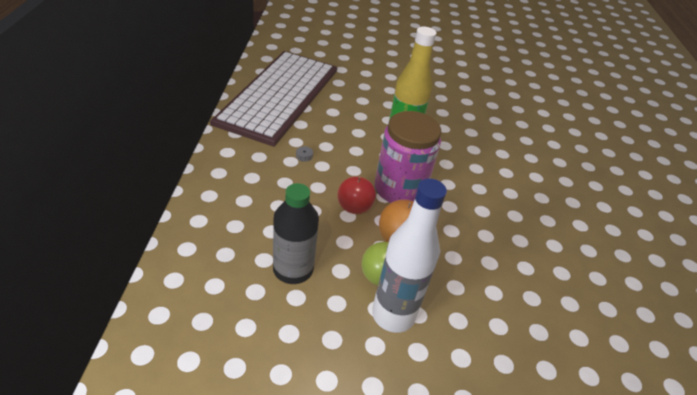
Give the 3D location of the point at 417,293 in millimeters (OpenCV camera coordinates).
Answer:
(82, 115, 614)

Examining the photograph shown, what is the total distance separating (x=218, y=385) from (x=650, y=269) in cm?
66.7

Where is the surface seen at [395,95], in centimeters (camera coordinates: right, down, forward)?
(8.0, -17.3, 86.6)

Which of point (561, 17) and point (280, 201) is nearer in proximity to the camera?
point (280, 201)

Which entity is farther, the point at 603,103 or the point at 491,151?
the point at 603,103

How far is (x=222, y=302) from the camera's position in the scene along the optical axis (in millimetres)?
674

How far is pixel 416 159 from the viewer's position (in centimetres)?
76.7

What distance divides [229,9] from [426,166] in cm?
117.5

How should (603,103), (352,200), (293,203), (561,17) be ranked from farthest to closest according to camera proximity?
(561,17) > (603,103) > (352,200) > (293,203)

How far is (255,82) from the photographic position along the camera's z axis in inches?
40.43

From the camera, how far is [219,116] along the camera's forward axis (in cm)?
93.4

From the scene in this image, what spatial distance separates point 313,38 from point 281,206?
27.56 inches

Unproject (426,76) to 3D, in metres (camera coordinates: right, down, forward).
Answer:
(0.127, -0.196, 0.832)

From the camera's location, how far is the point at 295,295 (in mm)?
694

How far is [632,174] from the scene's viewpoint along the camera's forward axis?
97.5 centimetres

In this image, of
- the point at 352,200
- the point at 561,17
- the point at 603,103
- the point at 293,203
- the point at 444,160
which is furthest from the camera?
the point at 561,17

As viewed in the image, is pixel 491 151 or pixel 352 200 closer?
pixel 352 200

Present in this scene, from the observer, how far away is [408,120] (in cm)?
78.7

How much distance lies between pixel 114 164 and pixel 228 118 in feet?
0.879

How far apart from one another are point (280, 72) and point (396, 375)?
680mm

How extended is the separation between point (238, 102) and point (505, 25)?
32.28 inches

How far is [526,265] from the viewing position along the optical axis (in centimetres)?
78.0

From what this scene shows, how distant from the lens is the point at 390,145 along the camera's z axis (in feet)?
2.533
